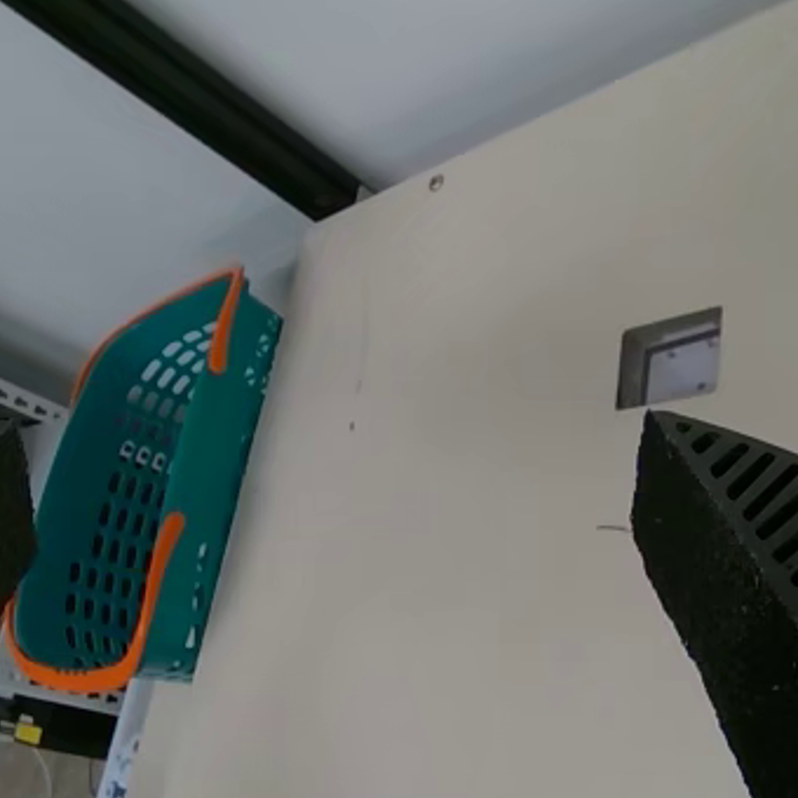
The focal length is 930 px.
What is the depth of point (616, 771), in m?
0.437
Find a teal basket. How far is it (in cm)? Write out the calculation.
Position in the image: (111, 606)
Opposite edges: (87, 693), (190, 288)
Apparent size = sqrt((190 - 87)**2 + (693 - 288)**2) = 418 px
Actual size ~ 38.5 cm
Depth = focal length * actual size / apparent size = 930 * 38.5 / 418 = 85.7 cm
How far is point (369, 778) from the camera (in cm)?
54.8
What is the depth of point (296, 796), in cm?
58.7
